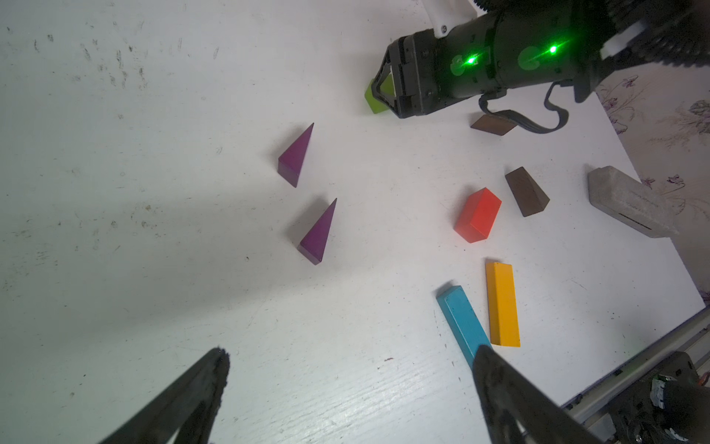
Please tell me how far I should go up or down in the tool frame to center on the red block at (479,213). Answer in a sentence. Go 4.5 centimeters down.
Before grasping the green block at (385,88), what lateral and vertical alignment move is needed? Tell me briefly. Just 4.0 centimeters right and 8.4 centimeters up.
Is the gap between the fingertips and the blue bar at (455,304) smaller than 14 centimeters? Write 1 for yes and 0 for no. 0
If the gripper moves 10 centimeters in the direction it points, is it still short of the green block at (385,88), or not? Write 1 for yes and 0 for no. 1
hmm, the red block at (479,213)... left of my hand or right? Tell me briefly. Going by the photo, right.
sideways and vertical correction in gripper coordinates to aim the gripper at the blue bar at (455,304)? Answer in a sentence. Go 11.7 centimeters right and 11.8 centimeters down.
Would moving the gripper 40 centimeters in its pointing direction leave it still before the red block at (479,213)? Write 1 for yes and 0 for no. 0
